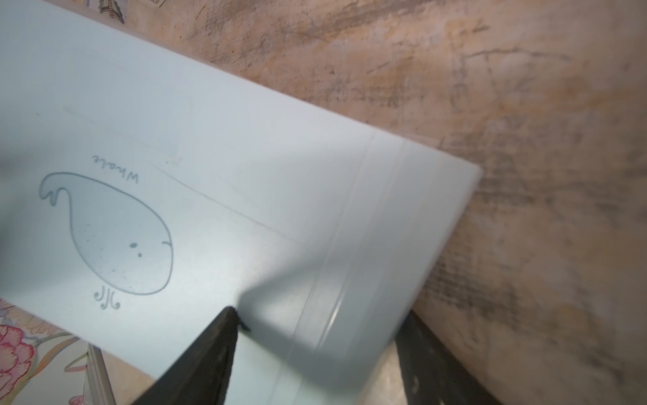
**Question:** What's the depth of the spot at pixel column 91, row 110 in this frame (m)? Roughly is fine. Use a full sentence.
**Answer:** In this image, the depth of the spot at pixel column 91, row 110 is roughly 0.10 meters.

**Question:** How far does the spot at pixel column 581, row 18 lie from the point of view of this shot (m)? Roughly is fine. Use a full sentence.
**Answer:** The z-distance from the camera to the spot at pixel column 581, row 18 is 0.07 meters.

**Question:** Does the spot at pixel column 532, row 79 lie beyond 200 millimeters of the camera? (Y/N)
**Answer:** N

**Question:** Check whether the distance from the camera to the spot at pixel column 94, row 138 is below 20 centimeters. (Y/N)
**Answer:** Y

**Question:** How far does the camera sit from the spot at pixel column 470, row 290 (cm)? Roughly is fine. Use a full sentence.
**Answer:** From where the picture was taken, the spot at pixel column 470, row 290 is about 8 centimeters away.

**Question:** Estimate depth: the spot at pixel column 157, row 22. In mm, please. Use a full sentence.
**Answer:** The range from the camera to the spot at pixel column 157, row 22 is 321 millimeters.

